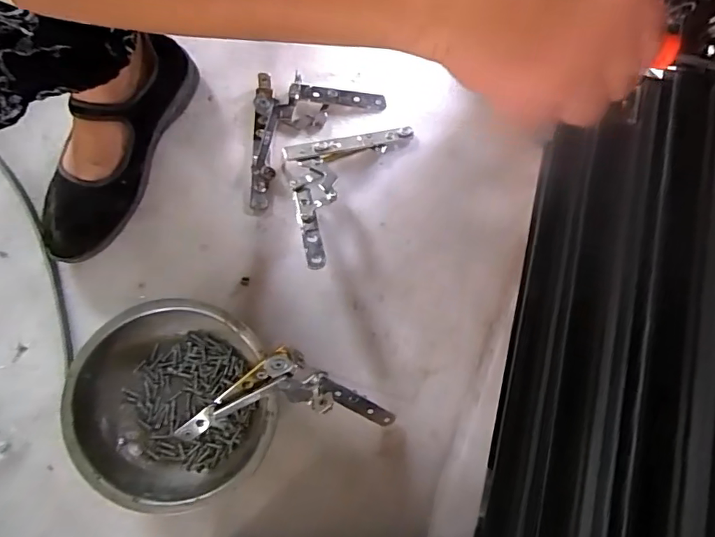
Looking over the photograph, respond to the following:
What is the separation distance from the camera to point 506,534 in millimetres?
368

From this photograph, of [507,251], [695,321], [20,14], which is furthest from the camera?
[507,251]

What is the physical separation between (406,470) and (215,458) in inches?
7.36

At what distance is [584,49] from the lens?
214 mm

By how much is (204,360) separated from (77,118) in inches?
10.37

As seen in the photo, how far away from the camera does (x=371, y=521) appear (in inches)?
19.25

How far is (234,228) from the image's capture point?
537 millimetres

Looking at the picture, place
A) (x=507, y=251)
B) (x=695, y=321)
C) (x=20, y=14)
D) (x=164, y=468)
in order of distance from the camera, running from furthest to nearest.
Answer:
(x=507, y=251), (x=164, y=468), (x=20, y=14), (x=695, y=321)

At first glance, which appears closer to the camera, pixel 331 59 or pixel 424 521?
pixel 424 521

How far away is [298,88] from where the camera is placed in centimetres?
56.0

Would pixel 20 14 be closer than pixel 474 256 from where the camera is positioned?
Yes

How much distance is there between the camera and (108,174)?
0.48 meters

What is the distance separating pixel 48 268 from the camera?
0.52m

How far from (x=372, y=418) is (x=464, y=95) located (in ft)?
1.19

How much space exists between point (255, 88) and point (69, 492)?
0.45 metres

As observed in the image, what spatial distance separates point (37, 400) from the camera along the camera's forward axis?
19.36 inches

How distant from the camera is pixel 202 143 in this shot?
56.7cm

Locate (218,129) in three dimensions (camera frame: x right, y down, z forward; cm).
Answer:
(-15.8, -15.8, 57.0)

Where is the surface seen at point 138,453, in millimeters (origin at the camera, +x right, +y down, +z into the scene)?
(-210, 177, 481)

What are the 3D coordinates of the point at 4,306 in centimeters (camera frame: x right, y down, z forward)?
(-36.2, 3.9, 51.4)

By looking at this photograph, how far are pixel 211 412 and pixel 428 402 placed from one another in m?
0.21

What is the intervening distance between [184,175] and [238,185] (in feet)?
0.20

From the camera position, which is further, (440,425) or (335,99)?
(335,99)
